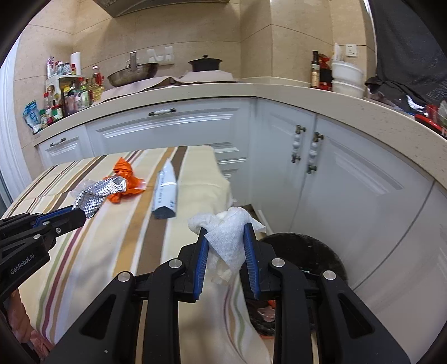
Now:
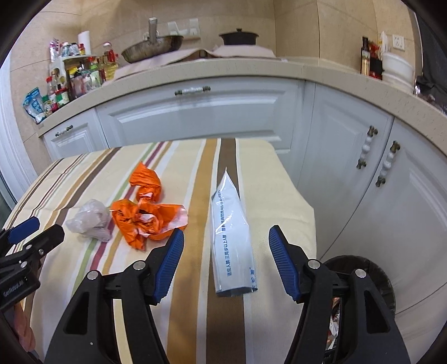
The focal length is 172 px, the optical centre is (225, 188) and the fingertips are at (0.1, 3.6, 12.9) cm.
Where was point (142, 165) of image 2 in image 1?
[122, 159]
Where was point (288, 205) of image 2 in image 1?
[208, 178]
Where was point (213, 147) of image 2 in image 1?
[170, 151]
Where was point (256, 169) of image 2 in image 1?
[195, 162]
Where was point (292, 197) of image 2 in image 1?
[214, 175]
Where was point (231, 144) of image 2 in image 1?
[184, 149]
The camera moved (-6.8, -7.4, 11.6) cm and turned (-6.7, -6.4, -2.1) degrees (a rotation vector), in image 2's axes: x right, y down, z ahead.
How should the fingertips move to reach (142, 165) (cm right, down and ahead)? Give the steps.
Same point in image 1: (122, 159)
Lens distortion: too large to triangulate
Depth ≈ 20.1 cm
Right of the camera ≈ -10.8 cm
Down from the camera ≈ -2.9 cm
From the fingertips = (right, down, depth) − fingertips = (-10.8, -2.9, 20.1) − (0.1, 3.6, 12.9) = (-10.9, -6.5, 7.2) cm
Is that point where the fingertips would close? no
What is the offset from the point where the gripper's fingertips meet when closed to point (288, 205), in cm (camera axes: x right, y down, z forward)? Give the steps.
Same point in image 1: (208, 178)
Lens distortion: small
With the camera's turn undone = (208, 178) rotated by (6.7, 6.4, 2.1) degrees = (228, 157)
Shift in x = 228 − 288 = -60 px
Pixels from centre = 228 − 225 = 3 px
Depth = (focal length × move right − pixels from centre × move ahead) ÷ shift = (172 × (-6.8) − 3 × 11.6) ÷ (-60) = (-1169.6 − 34.8) ÷ (-60) = -1204.4 ÷ (-60) = 20.1 cm
Right of the camera ≈ 7.6 cm
Down from the camera ≈ 2.1 cm
From the fingertips = (right, down, depth) − fingertips = (7.6, 2.1, 20.1) − (0.1, 3.6, 12.9) = (7.5, -1.5, 7.2) cm
Is that point where the fingertips would close? no
